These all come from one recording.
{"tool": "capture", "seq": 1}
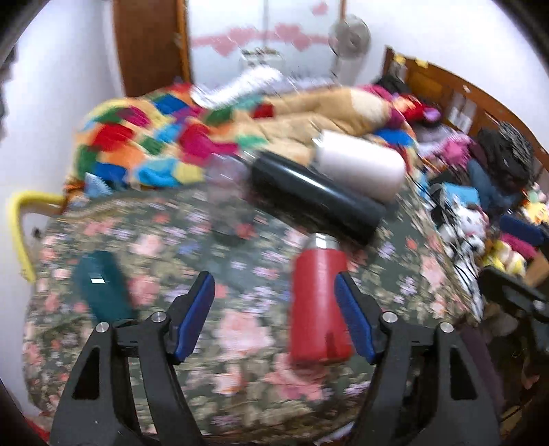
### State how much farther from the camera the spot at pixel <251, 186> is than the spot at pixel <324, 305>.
by 131 mm

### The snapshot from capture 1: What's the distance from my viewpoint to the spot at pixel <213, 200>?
The spot at pixel <213, 200> sits about 238 mm away.

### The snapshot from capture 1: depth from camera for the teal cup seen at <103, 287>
163 mm.

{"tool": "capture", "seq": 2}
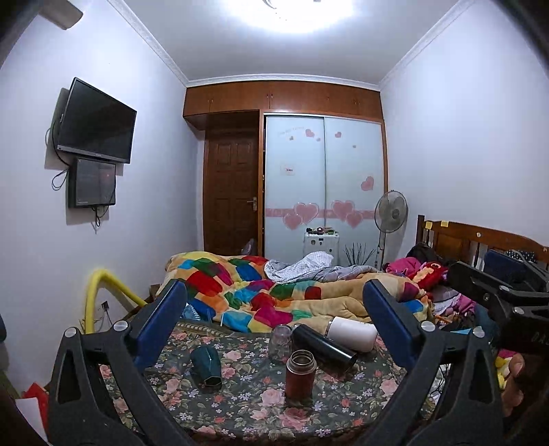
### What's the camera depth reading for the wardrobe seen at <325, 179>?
Close to 2382 mm.

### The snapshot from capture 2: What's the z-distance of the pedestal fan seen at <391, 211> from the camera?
Around 1851 mm.

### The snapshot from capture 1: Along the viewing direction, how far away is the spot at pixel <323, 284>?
Close to 175 mm.

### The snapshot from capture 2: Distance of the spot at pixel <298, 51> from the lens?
1690 mm from the camera.

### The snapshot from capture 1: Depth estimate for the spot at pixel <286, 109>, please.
646 mm or so.

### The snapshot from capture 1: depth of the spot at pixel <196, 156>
The camera is 492 mm from the spot at pixel <196, 156>.

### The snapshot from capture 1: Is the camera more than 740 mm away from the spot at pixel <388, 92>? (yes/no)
Yes.

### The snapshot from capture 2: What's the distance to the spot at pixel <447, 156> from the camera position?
I'd estimate 1195 mm.

